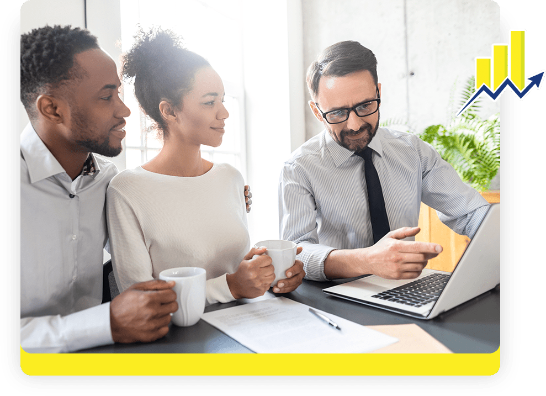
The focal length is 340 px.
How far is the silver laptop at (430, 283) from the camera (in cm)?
60.8
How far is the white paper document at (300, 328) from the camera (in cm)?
55.7
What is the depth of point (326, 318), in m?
0.589
